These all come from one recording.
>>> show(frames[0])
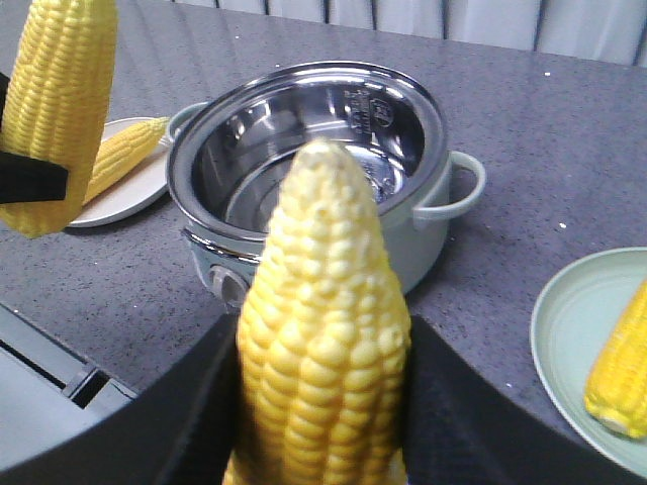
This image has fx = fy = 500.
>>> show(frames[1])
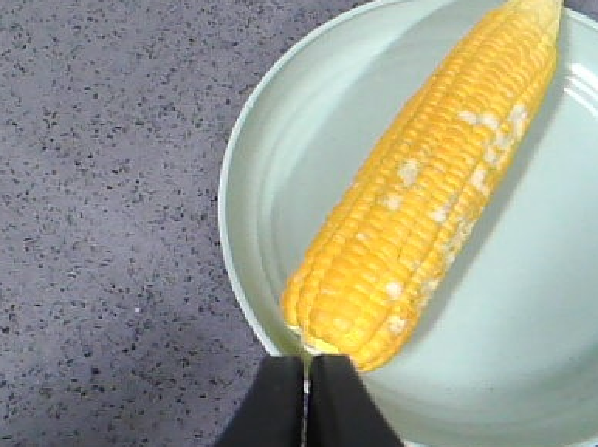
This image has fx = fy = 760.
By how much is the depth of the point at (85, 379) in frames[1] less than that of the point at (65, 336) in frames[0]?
19.6 cm.
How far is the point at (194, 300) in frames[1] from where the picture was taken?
Approx. 29.1 cm.
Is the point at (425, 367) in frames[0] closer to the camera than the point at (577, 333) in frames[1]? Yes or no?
Yes.
